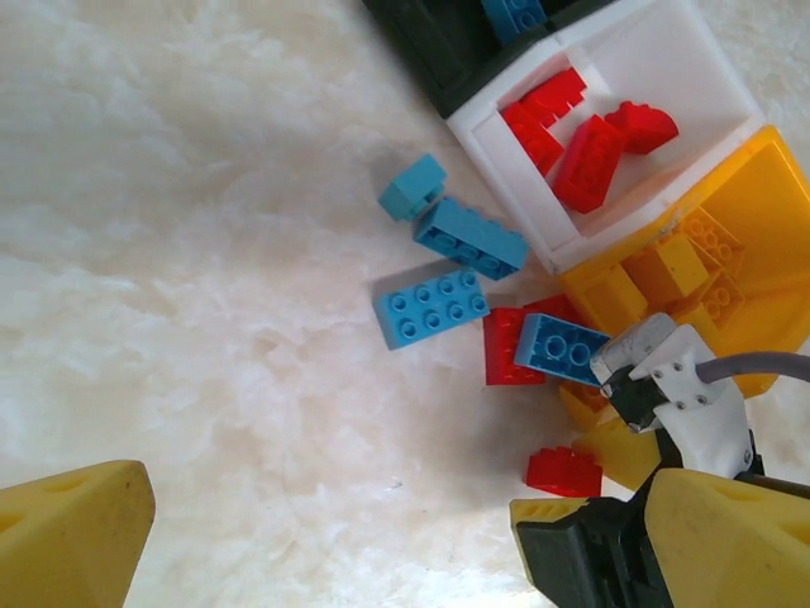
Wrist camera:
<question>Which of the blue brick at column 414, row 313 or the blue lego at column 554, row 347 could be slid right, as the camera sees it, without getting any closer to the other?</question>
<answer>The blue lego</answer>
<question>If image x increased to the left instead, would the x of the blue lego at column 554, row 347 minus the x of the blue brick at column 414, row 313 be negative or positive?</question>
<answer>Negative</answer>
